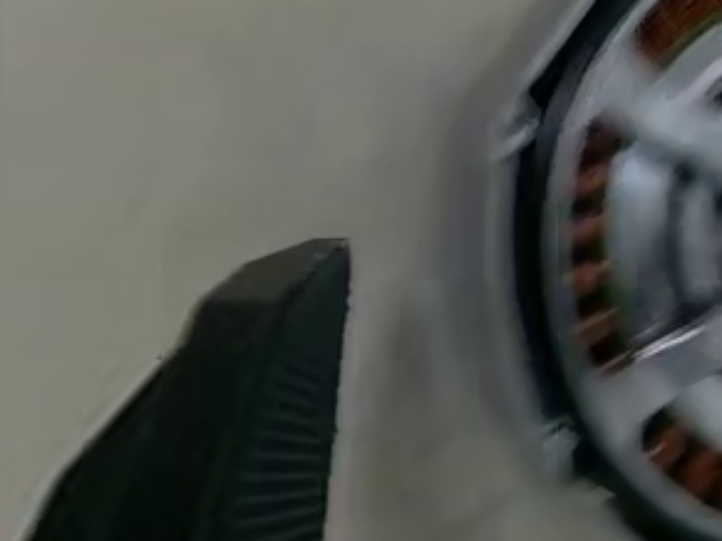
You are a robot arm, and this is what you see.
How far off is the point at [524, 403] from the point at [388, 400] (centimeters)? I get 1.9 centimeters.
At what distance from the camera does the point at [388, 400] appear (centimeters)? I'd say 13.2 centimeters.
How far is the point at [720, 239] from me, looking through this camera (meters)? Around 0.123 meters.
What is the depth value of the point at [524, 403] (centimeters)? It's 13.5 centimeters away.
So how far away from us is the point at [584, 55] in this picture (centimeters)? Its depth is about 11.9 centimeters.
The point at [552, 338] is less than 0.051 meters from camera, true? No
